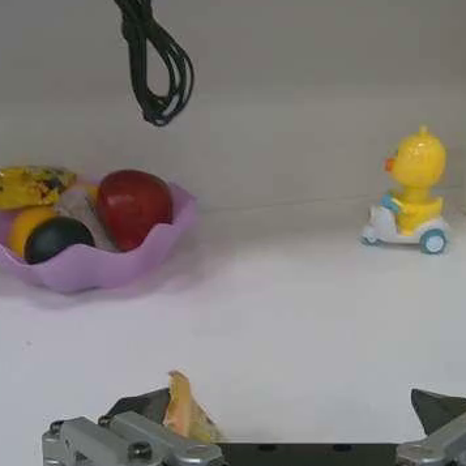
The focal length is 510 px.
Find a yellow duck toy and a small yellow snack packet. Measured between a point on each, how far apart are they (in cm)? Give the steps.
Yellow duck toy: pixel (407, 216), depth ≈ 51.3 cm
Small yellow snack packet: pixel (33, 186), depth ≈ 49.3 cm
Difference across the image ≈ 36.9 cm
Depth difference = 51.3 - 49.3 = 2.0 cm
Distance = √(difference across the image² + depth difference²) = √(36.9² + 2.0²) = 37.0 cm
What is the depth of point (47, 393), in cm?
34.2
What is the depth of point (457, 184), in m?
0.711
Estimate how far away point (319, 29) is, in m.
0.582
